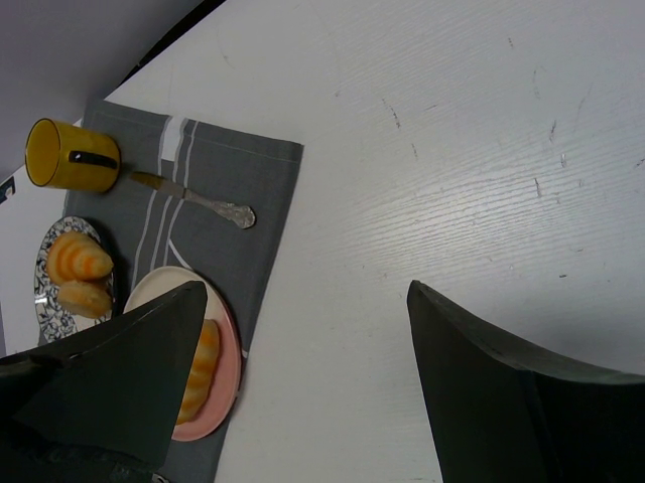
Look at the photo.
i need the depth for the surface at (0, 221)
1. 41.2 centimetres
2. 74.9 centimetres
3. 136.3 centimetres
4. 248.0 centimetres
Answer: 2. 74.9 centimetres
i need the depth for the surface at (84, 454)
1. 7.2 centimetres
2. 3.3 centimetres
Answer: 1. 7.2 centimetres
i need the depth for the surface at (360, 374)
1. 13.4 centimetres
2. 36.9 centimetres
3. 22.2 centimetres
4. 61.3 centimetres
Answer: 2. 36.9 centimetres
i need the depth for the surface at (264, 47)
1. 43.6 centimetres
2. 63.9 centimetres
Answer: 1. 43.6 centimetres
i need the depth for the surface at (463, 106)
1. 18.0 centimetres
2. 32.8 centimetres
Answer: 2. 32.8 centimetres
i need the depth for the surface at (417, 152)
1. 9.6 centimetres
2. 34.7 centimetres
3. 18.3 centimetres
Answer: 2. 34.7 centimetres
